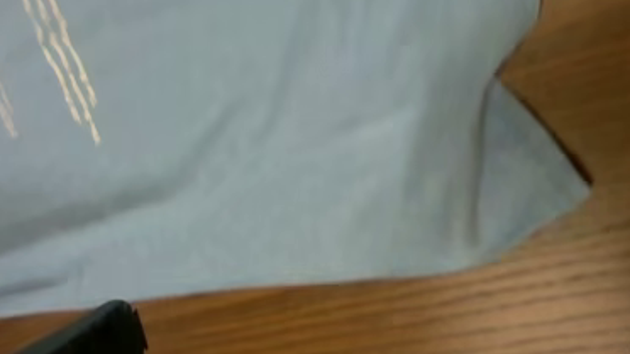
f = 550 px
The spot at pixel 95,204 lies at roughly 35.2cm from the camera.
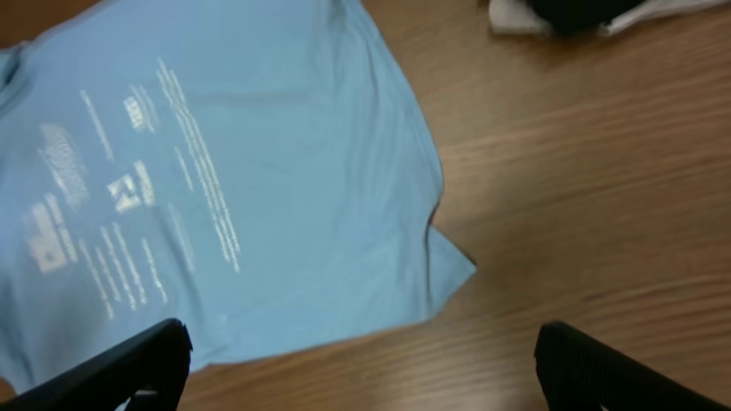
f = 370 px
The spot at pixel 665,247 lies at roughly 31.0cm from the camera.
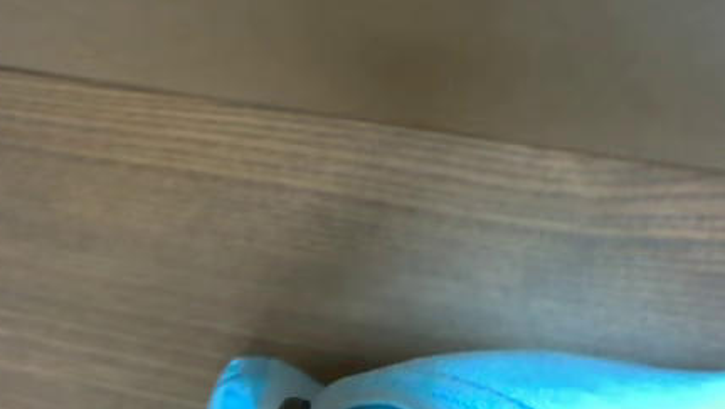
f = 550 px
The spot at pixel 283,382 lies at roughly 26.5cm from the camera.
